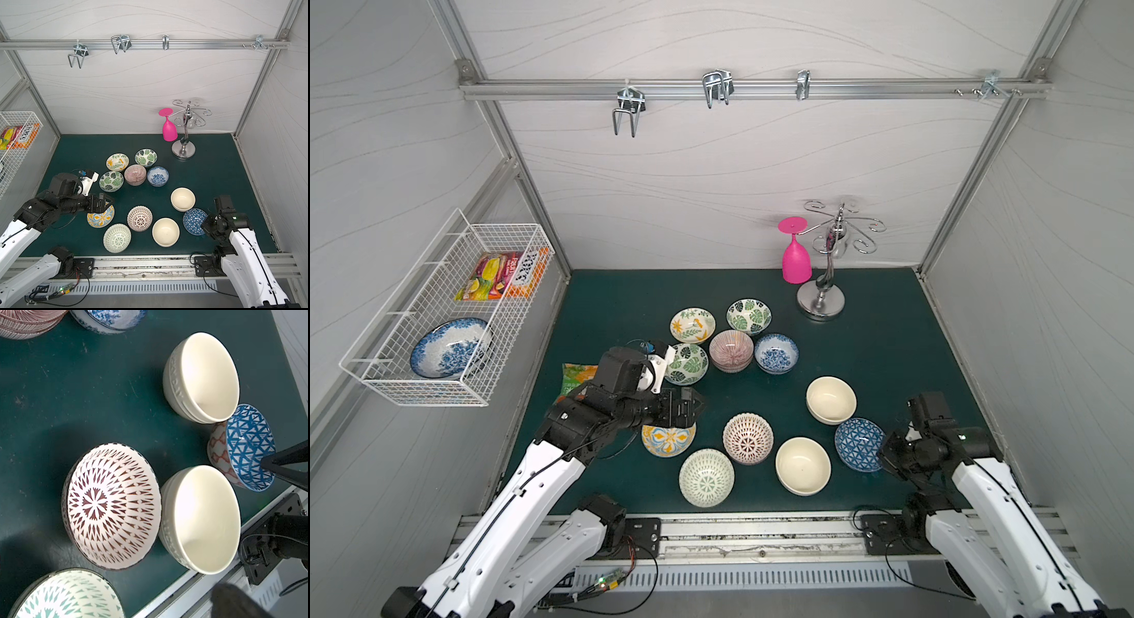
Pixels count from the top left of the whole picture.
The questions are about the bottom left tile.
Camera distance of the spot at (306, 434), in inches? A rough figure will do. The depth is 28 in.
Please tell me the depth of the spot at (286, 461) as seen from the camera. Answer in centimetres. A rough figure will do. It's 47 cm away.
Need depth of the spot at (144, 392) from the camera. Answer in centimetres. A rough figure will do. Somewhere near 40 cm.
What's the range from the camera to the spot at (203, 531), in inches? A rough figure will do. I'd say 16 in.
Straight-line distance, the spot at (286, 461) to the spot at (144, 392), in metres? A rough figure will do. Roughly 0.22 m.
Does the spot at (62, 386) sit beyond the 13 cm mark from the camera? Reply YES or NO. YES
